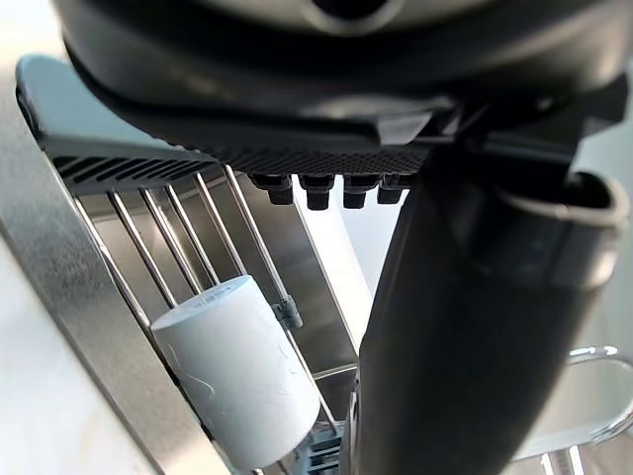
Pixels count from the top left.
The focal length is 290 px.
What depth would a depth sensor at the camera report for the cup at pixel [243, 385]?
Options: 0.188 meters | 0.279 meters
0.188 meters
What's the z-distance of the surface at [33, 37] from the camera?
Options: 0.103 meters | 0.067 meters | 0.160 meters
0.103 meters
What is the direct line distance between the cup at pixel [243, 385] and the surface at [33, 37]?
Options: 0.041 meters | 0.192 meters | 0.089 meters
0.192 meters
I need to know which of the surface at [532, 220] and the surface at [121, 415] is farther from the camera.
Options: the surface at [532, 220] | the surface at [121, 415]
the surface at [121, 415]
The surface at [388, 427] — depth?
Options: 0.060 meters | 0.037 meters
0.060 meters
Which sits in front relative to the camera, the surface at [241, 132] or the surface at [113, 384]?
Options: the surface at [113, 384] | the surface at [241, 132]
the surface at [241, 132]
Not the pixel distance, the real one: how far is the surface at [532, 220] from the surface at [121, 415]?
Options: 0.167 meters | 0.119 meters
0.119 meters
